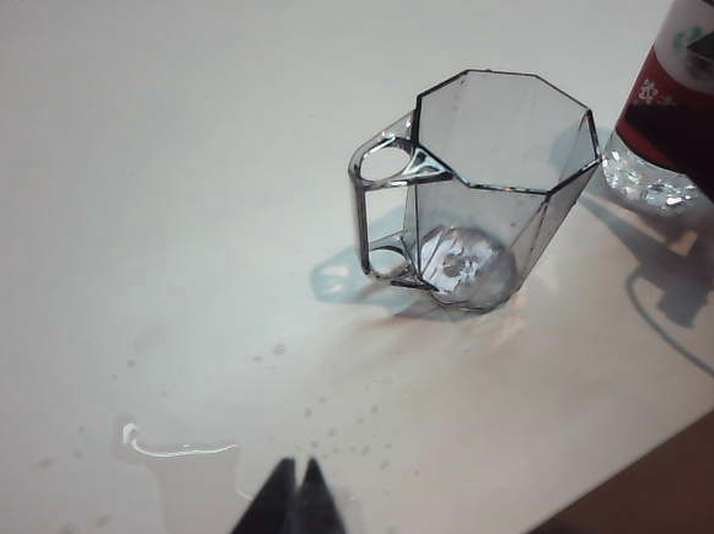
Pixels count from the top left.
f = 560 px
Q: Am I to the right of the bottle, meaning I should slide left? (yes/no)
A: no
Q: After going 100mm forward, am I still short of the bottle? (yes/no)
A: yes
